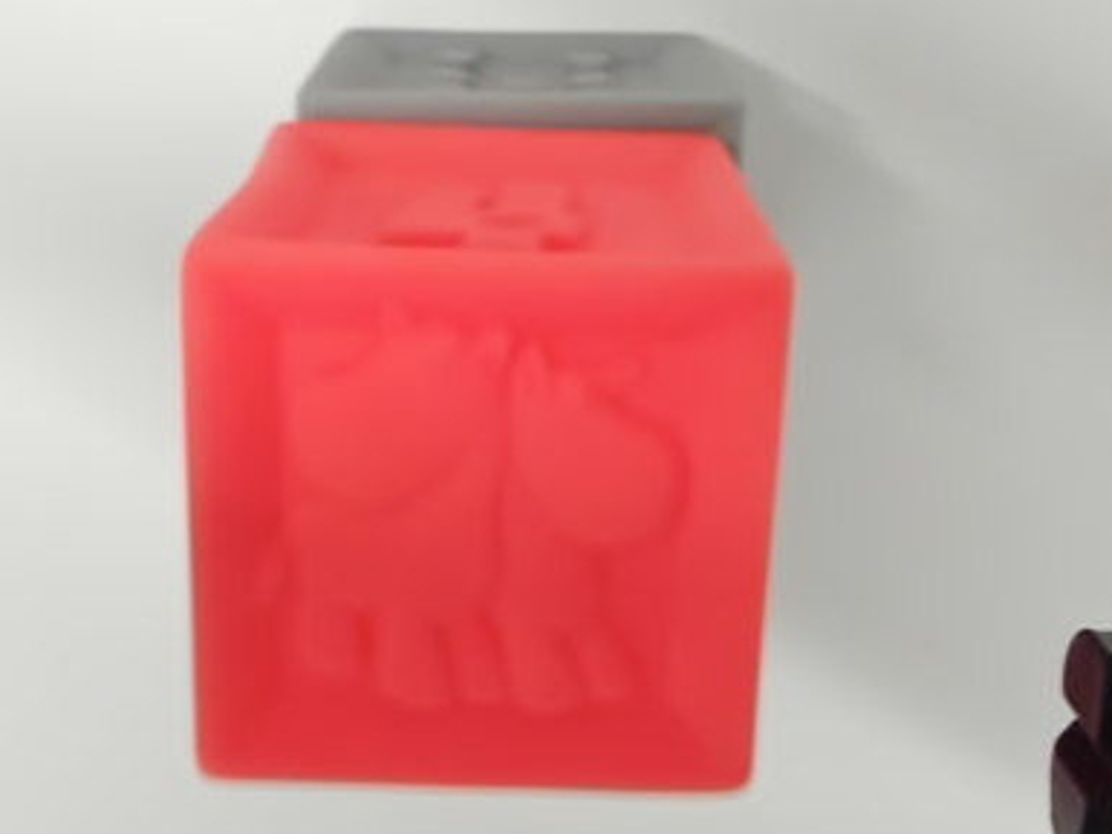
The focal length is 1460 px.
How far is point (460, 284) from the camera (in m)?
0.13
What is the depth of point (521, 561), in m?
0.14
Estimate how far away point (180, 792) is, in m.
0.27
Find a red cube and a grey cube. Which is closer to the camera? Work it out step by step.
Red cube: pixel (489, 356), depth ≈ 13.2 cm
Grey cube: pixel (423, 62), depth ≈ 20.4 cm
Depths: 13.2 < 20.4
Answer: red cube
